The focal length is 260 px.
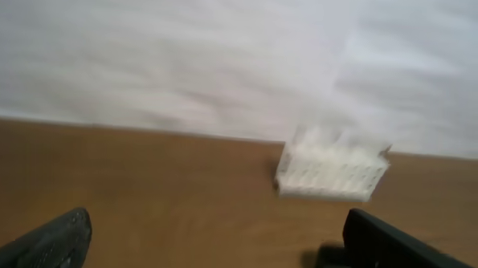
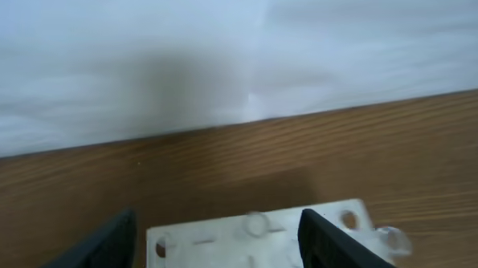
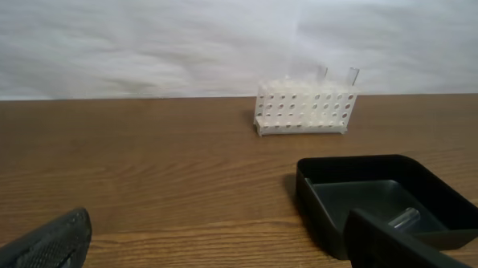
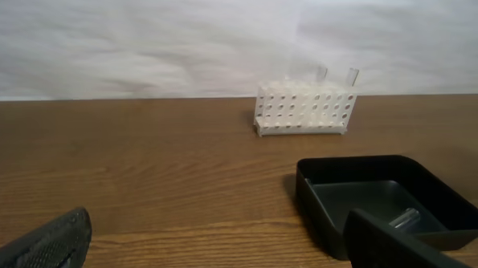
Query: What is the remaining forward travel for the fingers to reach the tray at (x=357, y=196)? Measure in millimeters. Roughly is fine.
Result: about 224 millimeters
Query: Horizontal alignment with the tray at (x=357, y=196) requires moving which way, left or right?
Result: right
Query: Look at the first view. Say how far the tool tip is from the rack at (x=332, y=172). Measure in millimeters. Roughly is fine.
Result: about 435 millimeters
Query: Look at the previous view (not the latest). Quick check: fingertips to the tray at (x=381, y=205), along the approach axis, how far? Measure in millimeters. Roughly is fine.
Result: about 211 millimeters
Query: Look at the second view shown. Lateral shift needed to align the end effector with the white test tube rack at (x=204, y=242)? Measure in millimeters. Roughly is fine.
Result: left by 13 millimeters
